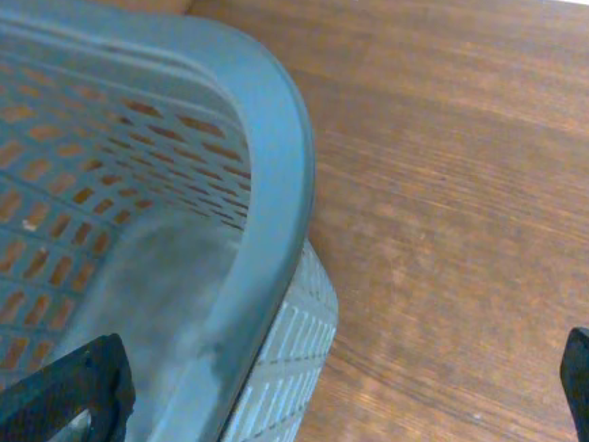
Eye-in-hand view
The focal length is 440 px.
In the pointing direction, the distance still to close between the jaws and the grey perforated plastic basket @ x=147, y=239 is 298mm.
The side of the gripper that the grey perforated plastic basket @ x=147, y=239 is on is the left.
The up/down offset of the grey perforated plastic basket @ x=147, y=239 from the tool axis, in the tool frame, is 151mm down.
